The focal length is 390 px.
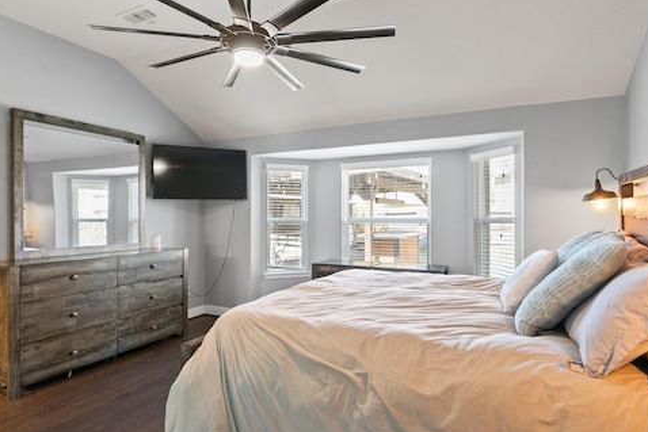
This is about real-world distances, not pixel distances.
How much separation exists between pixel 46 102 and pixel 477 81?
154 inches

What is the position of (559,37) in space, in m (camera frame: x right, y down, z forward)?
(1.78, -1.35, 2.94)

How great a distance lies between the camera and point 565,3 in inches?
105

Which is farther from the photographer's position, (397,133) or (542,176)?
(397,133)

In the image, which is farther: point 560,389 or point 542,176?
point 542,176

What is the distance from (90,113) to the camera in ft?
12.6

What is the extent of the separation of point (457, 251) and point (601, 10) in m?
2.73

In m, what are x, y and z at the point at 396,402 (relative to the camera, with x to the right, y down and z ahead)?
(0.27, 0.68, 1.41)

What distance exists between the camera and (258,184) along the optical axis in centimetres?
517

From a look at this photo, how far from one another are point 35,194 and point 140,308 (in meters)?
1.37

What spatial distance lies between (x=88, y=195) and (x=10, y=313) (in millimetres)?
1378

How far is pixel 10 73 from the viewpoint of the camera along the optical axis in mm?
3234

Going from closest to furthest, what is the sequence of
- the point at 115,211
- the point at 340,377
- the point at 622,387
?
the point at 622,387
the point at 340,377
the point at 115,211

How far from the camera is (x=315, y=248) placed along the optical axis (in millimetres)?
5447

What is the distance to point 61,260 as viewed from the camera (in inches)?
125

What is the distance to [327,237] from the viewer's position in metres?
5.40

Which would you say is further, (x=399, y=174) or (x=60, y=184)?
(x=399, y=174)

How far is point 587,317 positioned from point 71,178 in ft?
13.5

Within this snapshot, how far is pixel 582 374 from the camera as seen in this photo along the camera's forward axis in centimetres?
124

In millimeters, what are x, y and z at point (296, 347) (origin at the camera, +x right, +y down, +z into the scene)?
(-121, 575, 1680)

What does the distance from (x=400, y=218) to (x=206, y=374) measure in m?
3.65

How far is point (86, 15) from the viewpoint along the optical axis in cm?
314

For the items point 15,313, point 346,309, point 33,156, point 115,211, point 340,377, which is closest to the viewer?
point 340,377
